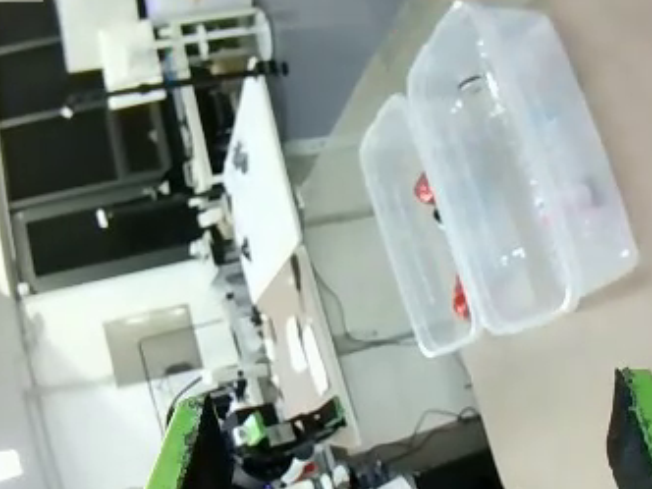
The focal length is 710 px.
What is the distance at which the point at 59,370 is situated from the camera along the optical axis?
6.104 meters

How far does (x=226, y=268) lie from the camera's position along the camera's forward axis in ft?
21.204

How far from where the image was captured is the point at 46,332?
6.138m

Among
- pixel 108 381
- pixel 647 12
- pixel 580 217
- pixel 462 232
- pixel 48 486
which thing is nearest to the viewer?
pixel 647 12

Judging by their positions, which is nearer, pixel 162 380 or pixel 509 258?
pixel 509 258

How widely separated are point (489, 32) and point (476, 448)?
5.332 ft

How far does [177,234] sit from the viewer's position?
6.611m

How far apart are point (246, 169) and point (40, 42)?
199.24 inches

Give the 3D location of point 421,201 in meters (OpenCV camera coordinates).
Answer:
(0.138, -0.063, 1.033)

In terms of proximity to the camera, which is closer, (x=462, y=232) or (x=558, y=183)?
(x=558, y=183)

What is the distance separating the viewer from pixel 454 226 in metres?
0.828

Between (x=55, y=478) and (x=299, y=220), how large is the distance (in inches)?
192.91

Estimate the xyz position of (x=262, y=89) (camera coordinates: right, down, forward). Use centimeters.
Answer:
(-19.6, -46.3, 211.1)

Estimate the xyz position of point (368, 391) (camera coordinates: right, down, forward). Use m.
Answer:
(0.166, 0.599, 2.869)

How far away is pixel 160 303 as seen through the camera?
6.473 m

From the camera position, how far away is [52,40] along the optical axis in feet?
21.641

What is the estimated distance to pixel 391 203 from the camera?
1.030m

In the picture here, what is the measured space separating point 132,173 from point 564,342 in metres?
6.222

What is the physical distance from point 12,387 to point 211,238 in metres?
2.186

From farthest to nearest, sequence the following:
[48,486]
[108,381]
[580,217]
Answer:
[108,381] > [48,486] > [580,217]

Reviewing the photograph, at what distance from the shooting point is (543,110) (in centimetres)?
67.6

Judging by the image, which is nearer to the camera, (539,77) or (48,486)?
(539,77)

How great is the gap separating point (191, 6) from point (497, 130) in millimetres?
4814
